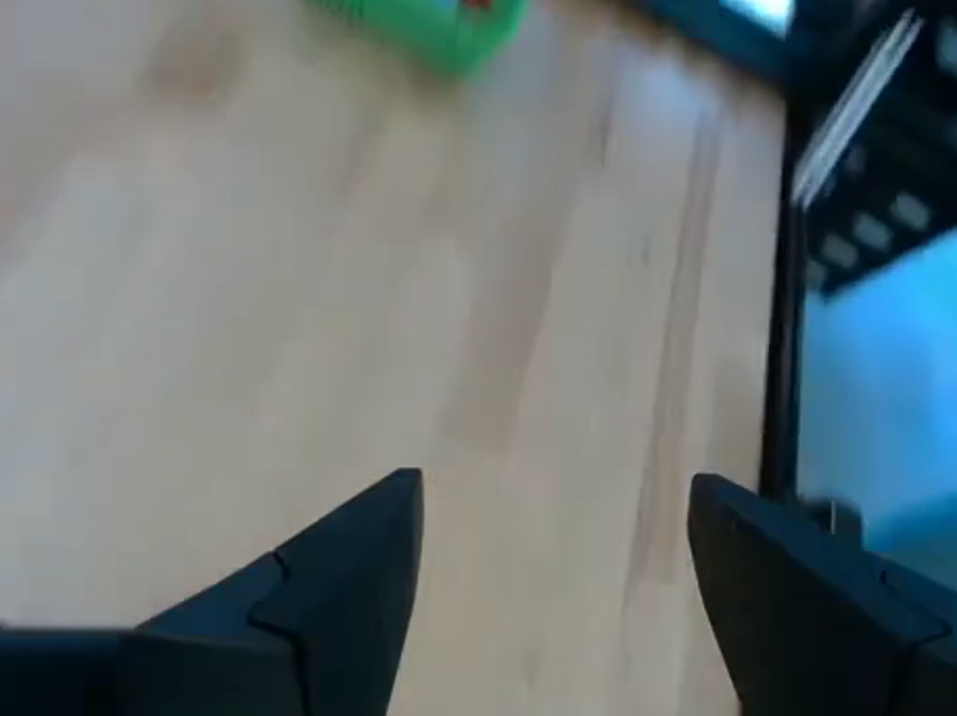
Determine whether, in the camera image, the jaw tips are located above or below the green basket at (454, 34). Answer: Below
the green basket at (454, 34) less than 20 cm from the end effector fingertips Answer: No
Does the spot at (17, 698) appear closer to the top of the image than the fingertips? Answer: No
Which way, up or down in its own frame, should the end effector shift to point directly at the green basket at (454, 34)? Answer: Up
